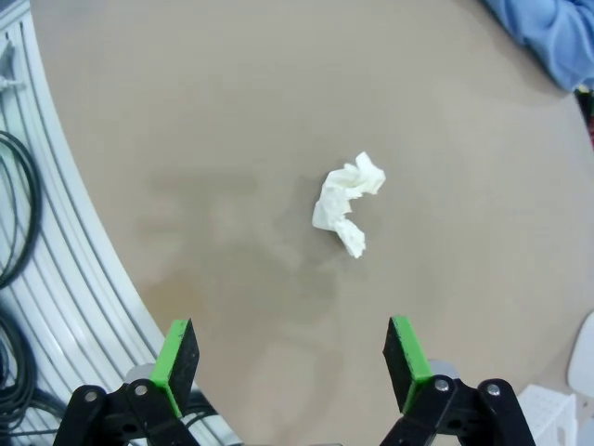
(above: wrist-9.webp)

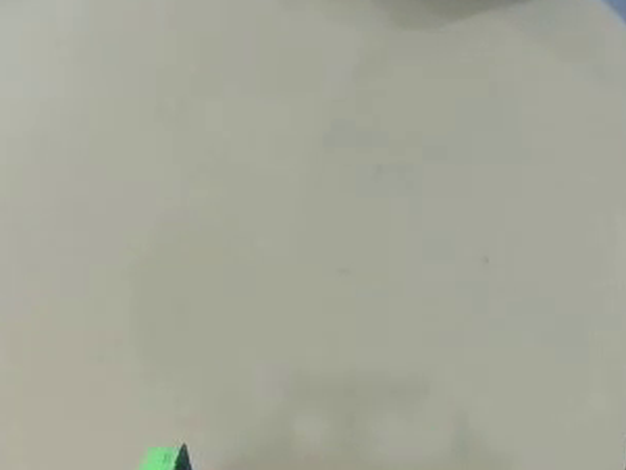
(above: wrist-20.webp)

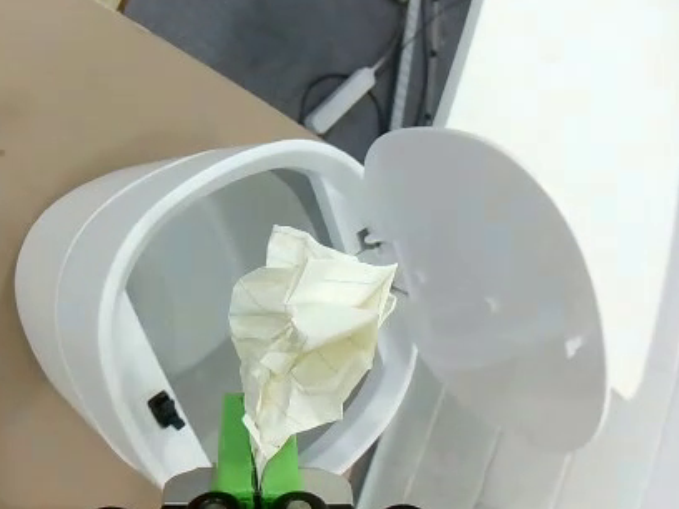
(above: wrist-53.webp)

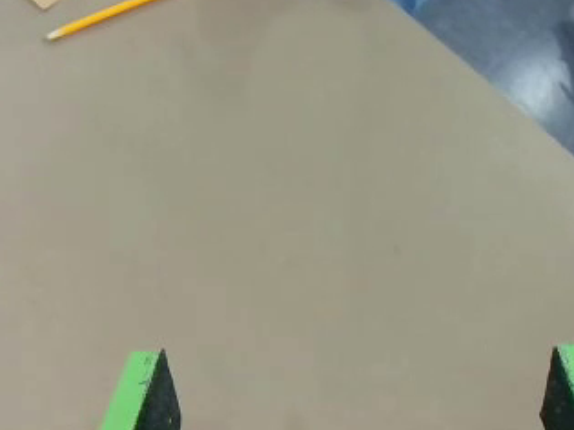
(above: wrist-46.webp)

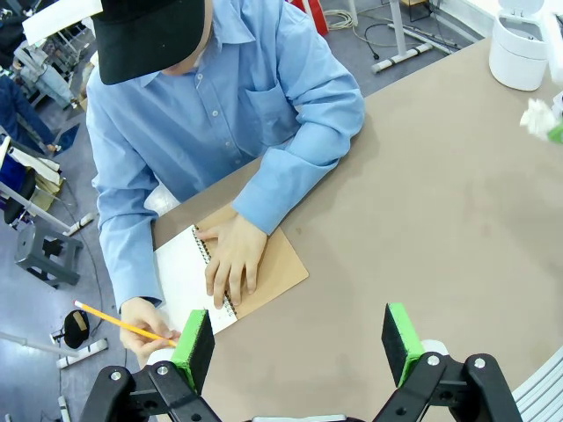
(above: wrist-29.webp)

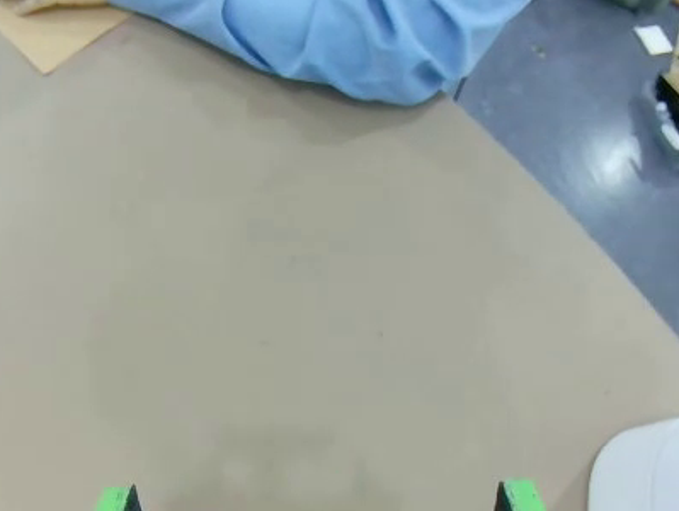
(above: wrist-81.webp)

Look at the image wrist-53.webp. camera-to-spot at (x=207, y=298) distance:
34.5 cm
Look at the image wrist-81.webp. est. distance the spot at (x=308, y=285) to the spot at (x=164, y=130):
18.3 cm
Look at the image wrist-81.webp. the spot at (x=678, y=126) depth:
165.8 cm
